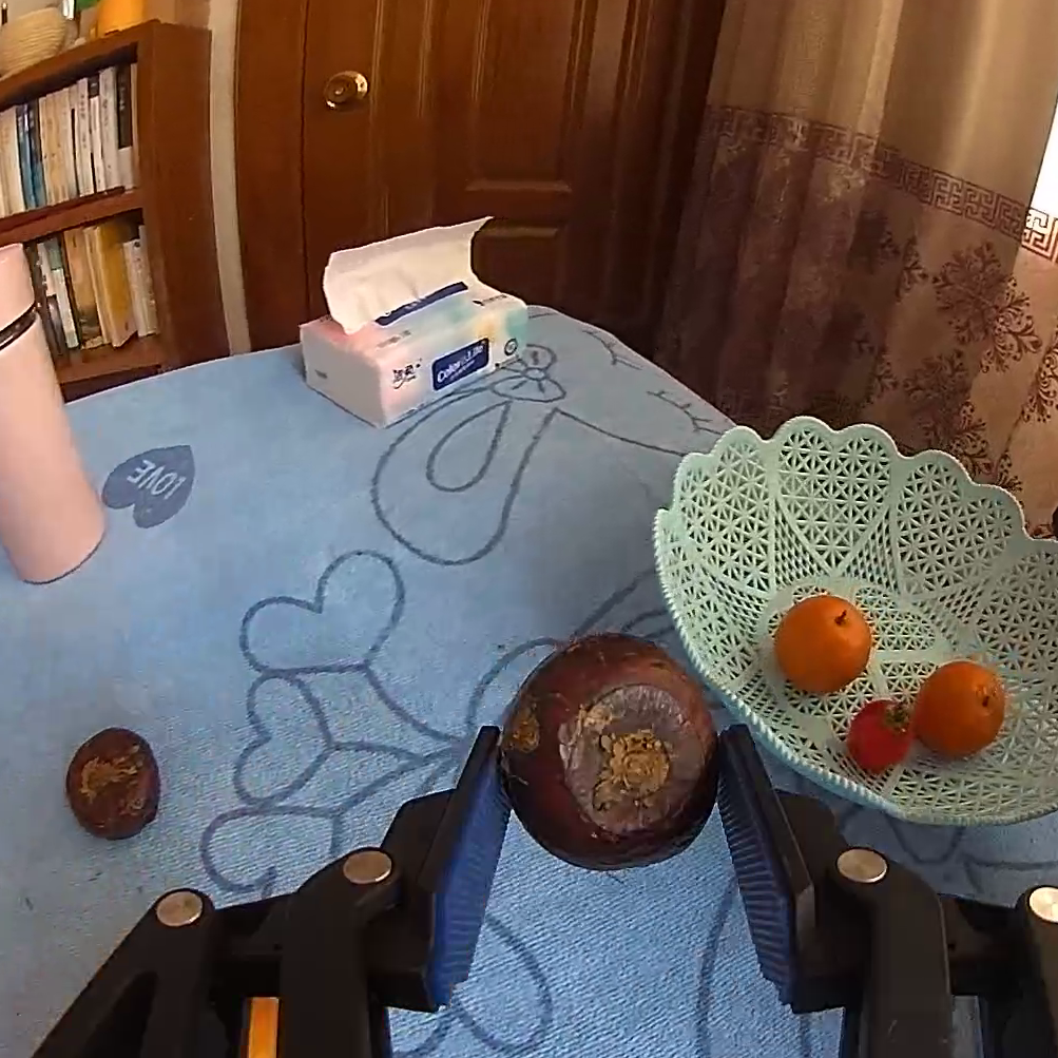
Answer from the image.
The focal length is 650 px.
Comparing how far the cloth at (x=306, y=597) and the large dark brown round fruit at (x=606, y=758) are from the camera, the farther is the cloth.
In this photo, of the bookshelf at (x=177, y=220) and the tissue pack, the more distant one is the bookshelf.
